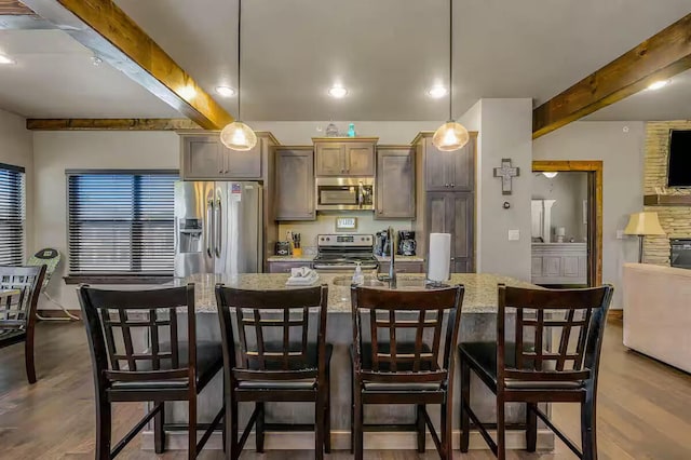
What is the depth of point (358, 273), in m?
2.44
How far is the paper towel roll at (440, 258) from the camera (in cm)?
220.3
